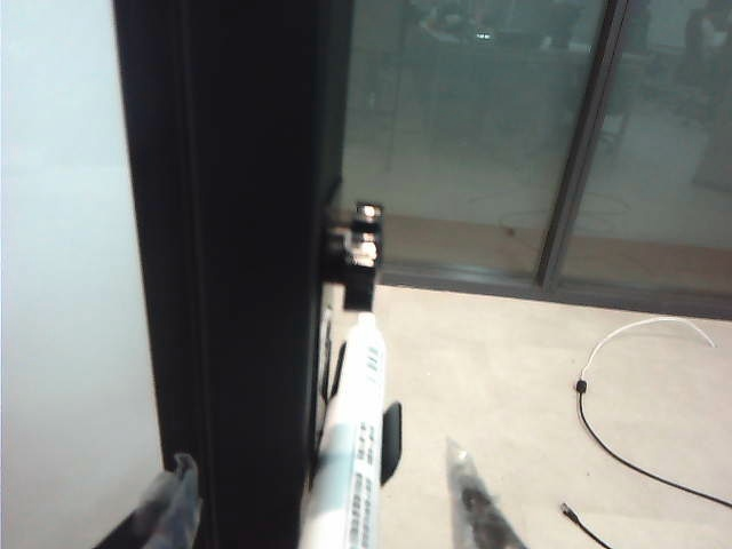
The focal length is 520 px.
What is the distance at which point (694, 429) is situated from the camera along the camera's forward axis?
4.523 ft

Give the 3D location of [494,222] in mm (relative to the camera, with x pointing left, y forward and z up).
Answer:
(-428, 1824, 177)

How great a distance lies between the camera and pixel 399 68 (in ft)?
5.276

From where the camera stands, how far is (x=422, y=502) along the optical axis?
1.101 m

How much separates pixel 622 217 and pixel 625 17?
0.622 m

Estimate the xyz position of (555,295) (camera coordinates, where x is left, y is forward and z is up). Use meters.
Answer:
(-0.668, 1.906, -0.083)

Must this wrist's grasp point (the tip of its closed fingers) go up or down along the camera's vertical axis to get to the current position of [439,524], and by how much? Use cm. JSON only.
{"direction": "down", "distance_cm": 47.2}

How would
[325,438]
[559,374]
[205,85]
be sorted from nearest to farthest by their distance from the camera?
[205,85] < [325,438] < [559,374]

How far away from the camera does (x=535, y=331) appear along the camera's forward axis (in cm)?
175.1

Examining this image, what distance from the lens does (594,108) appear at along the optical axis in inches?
62.86

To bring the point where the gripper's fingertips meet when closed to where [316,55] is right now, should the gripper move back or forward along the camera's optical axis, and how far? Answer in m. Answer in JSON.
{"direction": "back", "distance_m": 0.023}

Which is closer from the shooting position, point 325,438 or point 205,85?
point 205,85

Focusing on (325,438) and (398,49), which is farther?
(398,49)

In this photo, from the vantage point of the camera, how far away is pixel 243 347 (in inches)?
3.81

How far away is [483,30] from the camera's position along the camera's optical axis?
1.545 metres

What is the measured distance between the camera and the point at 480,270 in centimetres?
191.0

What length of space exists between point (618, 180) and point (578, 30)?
1.601 feet

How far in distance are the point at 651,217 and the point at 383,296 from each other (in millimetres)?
943

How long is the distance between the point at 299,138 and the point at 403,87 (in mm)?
1658

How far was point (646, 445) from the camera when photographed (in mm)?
1309

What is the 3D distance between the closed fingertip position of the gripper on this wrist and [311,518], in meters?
0.013

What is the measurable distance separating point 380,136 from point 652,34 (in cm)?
84.2

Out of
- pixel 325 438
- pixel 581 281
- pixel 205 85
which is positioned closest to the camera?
pixel 205 85

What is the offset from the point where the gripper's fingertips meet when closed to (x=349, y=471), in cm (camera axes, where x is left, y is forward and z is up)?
(-0.4, 1.5, -0.5)

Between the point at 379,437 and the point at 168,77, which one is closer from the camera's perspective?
the point at 168,77

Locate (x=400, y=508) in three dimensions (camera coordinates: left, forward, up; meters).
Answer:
(-0.059, 1.082, -0.488)

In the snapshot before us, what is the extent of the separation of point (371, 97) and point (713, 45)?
1.006 metres
